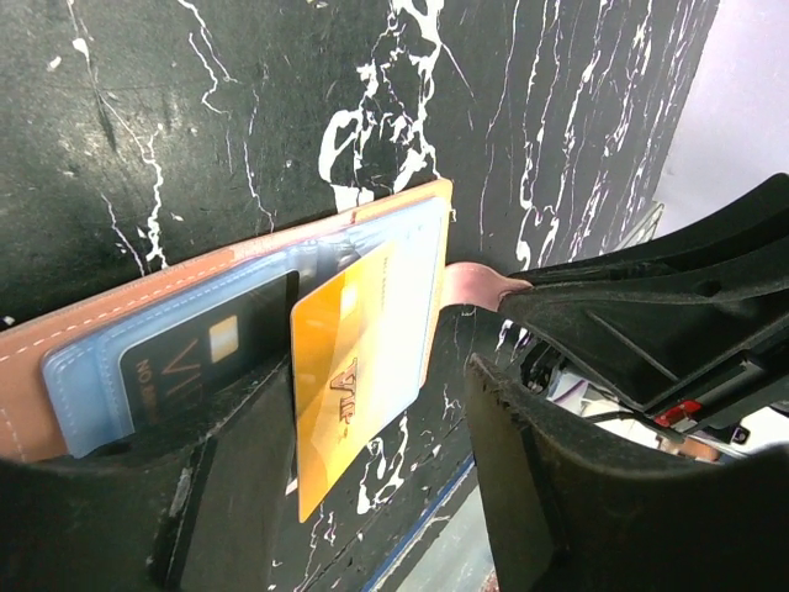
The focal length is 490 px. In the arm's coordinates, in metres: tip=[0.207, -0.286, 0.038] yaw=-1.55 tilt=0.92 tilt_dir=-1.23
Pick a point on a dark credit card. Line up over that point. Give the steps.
Dark credit card: at (204, 358)
Going straight down, the gripper lands at: (351, 344)
Offset right in the image ≈ -0.046 m
Offset up in the image ≈ 0.024 m (as if seen from straight overhead; perspective puts the point's pixel below the landing spot)
Image right, in the arm's axes = (cos(yaw), sin(yaw)) = (cos(-1.55), sin(-1.55)) = (0.021, -1.000)
Image up, in the arm's axes = (-sin(yaw), cos(yaw)) = (1.000, 0.021)
Move = offset right × image right + offset up × image up = -0.046 × (0.021, -1.000) + 0.024 × (1.000, 0.021) = (0.023, 0.047) m
Target = tip + move = (0.207, -0.286) + (0.023, 0.047) = (0.230, -0.239) m
Distance to move = √(0.023² + 0.047²) = 0.052 m
Already lined up (within 0.02 m)? 0.052 ≥ 0.02, so no
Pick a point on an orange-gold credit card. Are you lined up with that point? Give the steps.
Orange-gold credit card: at (358, 358)
Going straight down, the gripper lands at: (351, 344)
Offset right in the image ≈ 0.004 m
Offset up in the image ≈ -0.009 m
Image right, in the arm's axes = (cos(yaw), sin(yaw)) = (cos(-1.55), sin(-1.55)) = (0.021, -1.000)
Image up, in the arm's axes = (-sin(yaw), cos(yaw)) = (1.000, 0.021)
Move = offset right × image right + offset up × image up = 0.004 × (0.021, -1.000) + (-0.009) × (1.000, 0.021) = (-0.009, -0.004) m
Target = tip + move = (0.207, -0.286) + (-0.009, -0.004) = (0.198, -0.290) m
Distance to move = √((-0.009)² + (-0.004)²) = 0.010 m
Lined up (within 0.02 m)? 0.010 < 0.02, so yes
